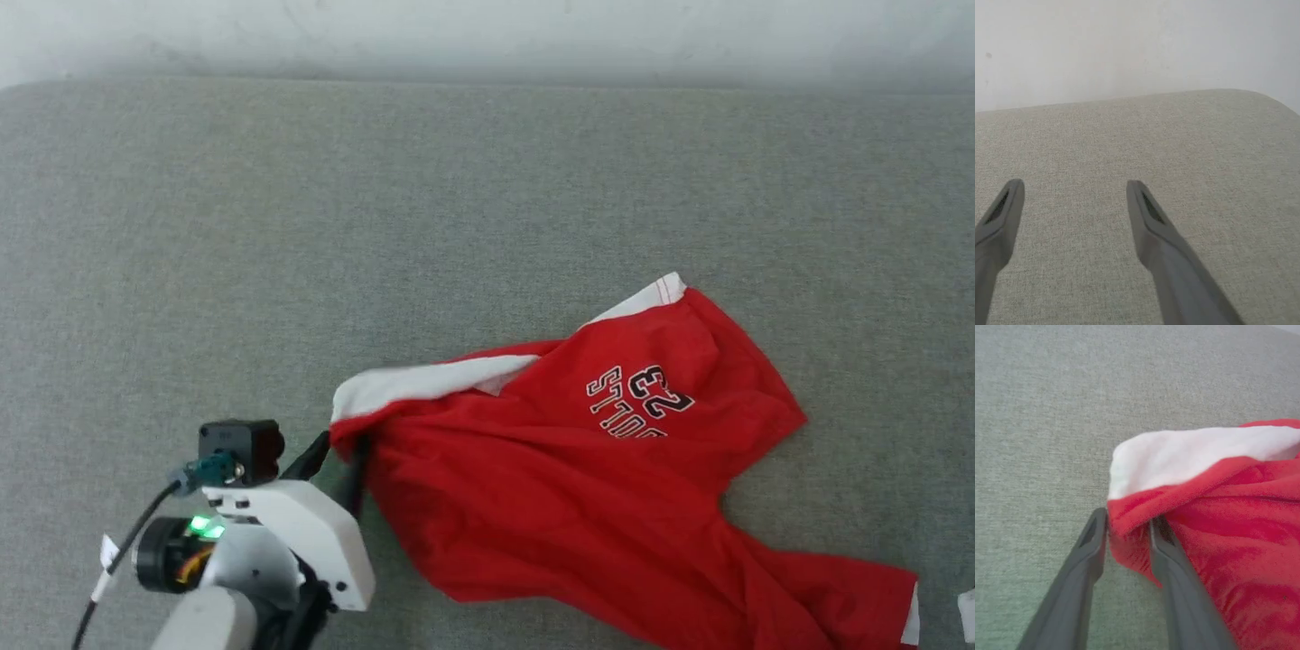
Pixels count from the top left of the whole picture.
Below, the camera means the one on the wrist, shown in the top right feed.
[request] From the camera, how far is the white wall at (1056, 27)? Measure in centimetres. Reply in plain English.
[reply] 40.5 cm.
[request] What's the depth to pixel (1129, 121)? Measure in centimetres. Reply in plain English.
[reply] That's 33.8 cm.
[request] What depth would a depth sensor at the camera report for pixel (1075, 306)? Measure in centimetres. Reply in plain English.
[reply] Estimated at 16.3 cm.
